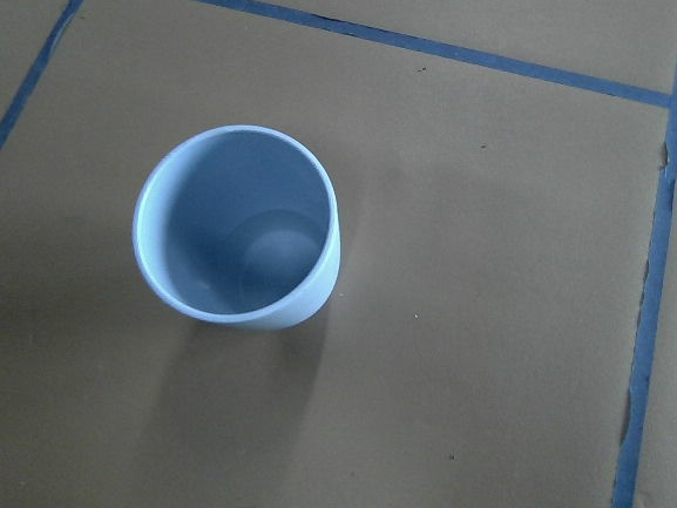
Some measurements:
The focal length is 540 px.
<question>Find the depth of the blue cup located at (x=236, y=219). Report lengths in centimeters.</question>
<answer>about 29.4 centimeters</answer>
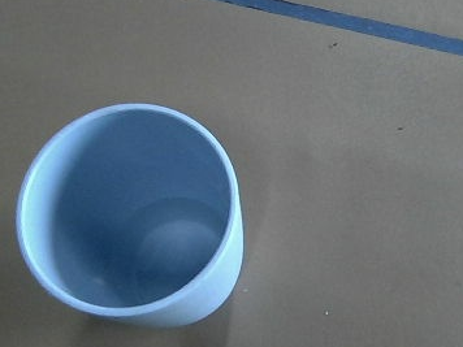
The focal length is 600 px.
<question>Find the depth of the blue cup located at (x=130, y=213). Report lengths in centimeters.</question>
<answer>about 30.2 centimeters</answer>
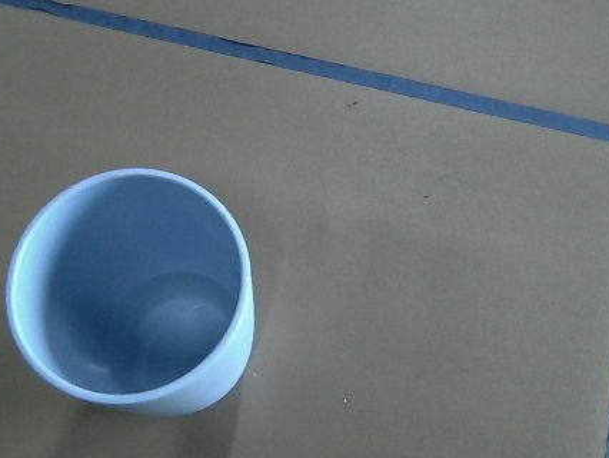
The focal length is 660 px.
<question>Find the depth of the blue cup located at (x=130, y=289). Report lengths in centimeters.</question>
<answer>about 30.1 centimeters</answer>
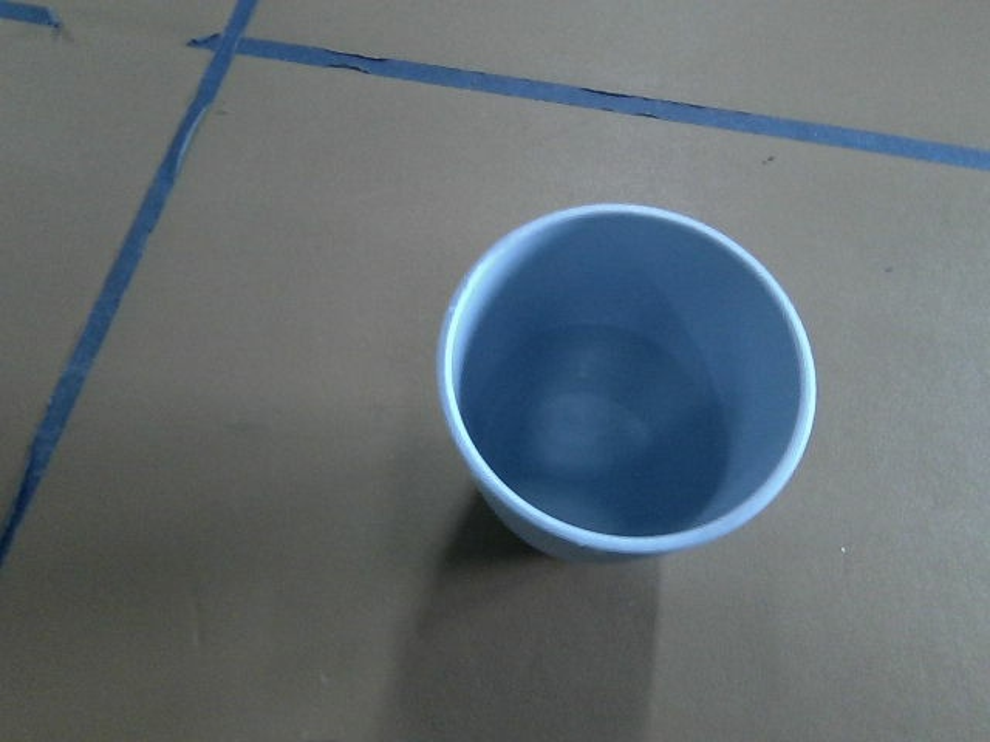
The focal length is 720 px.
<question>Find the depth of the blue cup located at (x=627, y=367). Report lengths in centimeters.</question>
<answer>about 22.3 centimeters</answer>
